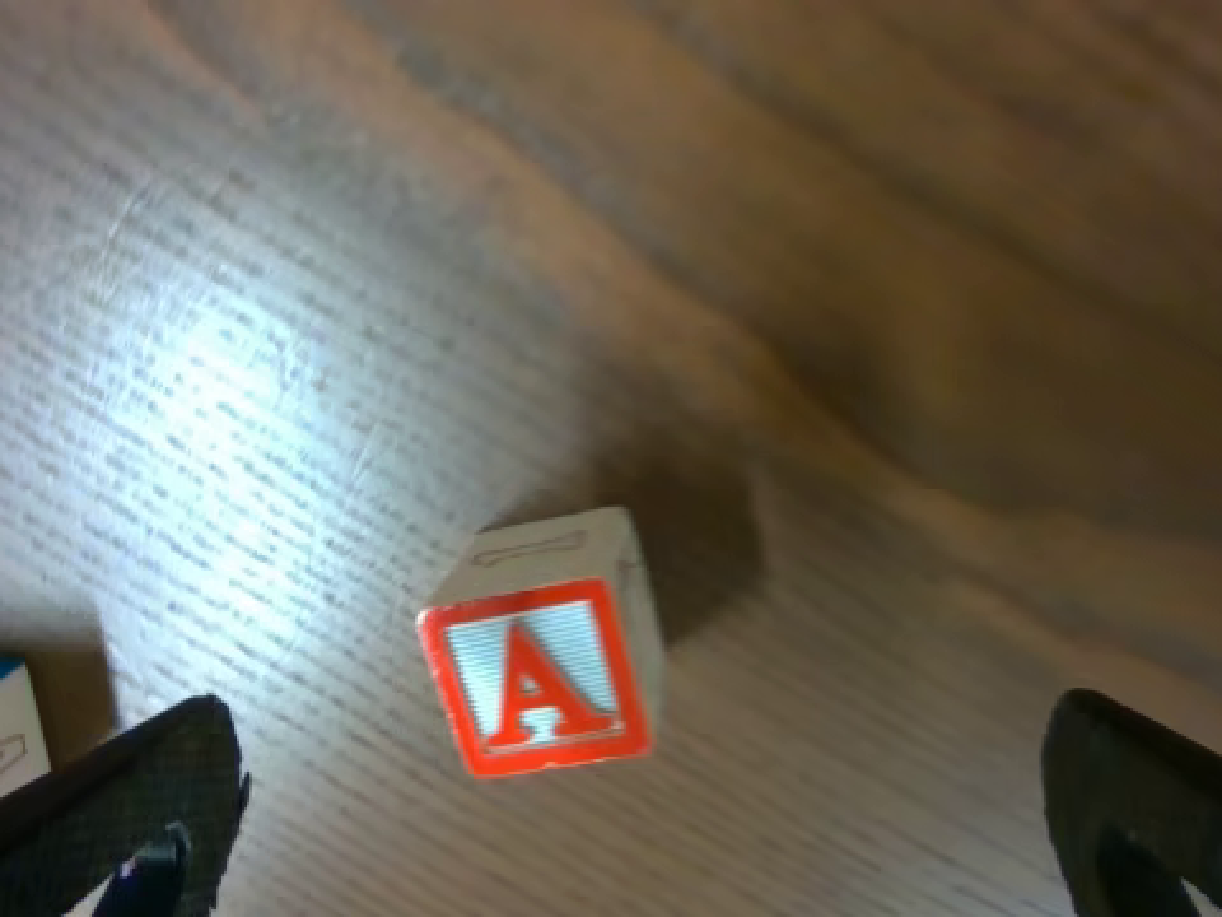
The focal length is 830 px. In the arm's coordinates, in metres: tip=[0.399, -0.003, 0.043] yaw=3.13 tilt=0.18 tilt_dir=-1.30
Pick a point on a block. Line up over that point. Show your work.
Block: at (543, 640)
Where the gripper would land: (638, 647)
Offset right in the picture ≈ -0.014 m
Offset up in the picture ≈ 0.001 m
Picture right, in the arm's axes = (cos(yaw), sin(yaw)) = (cos(3.13), sin(3.13)) = (-1.000, 0.012)
Picture up, in the arm's axes = (-sin(yaw), cos(yaw)) = (-0.012, -1.000)
Move = offset right · picture right + offset up · picture up = -0.014 · (-1.000, 0.012) + 0.001 · (-0.012, -1.000) = (0.014, -0.001) m
Target = tip + move = (0.399, -0.003) + (0.014, -0.001) = (0.413, -0.004) m
Distance to move = √(0.014² + (-0.001)²) = 0.014 m
Lined up before moving (within 0.02 m)? 0.014 < 0.02, so yes
